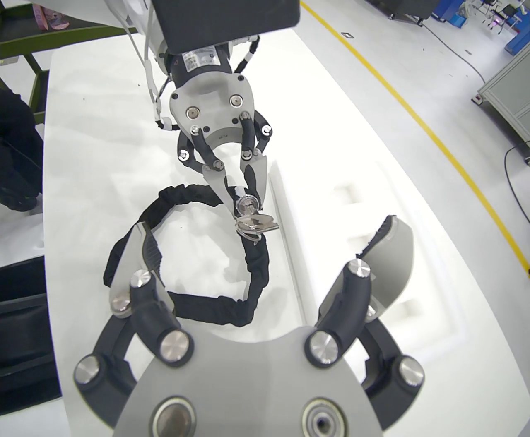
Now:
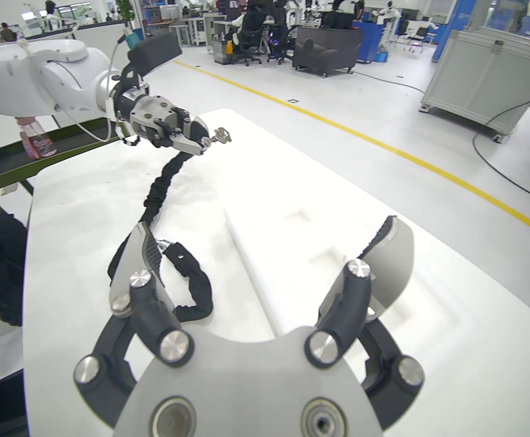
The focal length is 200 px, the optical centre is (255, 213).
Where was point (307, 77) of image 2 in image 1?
[371, 11]
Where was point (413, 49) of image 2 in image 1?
[492, 26]
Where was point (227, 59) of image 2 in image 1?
out of view
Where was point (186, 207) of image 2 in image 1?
[228, 142]
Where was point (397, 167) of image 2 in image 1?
[425, 153]
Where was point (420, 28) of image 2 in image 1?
[509, 6]
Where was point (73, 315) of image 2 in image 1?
[105, 231]
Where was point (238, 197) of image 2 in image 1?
[285, 148]
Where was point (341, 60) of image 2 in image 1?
[415, 7]
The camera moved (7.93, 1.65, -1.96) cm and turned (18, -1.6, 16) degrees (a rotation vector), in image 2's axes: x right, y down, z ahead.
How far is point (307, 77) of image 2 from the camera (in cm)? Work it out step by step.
In image 1: (371, 11)
Lens distortion: too large to triangulate
Depth ~ 323.8 cm
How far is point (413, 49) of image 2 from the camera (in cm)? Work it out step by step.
In image 1: (492, 26)
Lens distortion: too large to triangulate
Depth ~ 486.1 cm
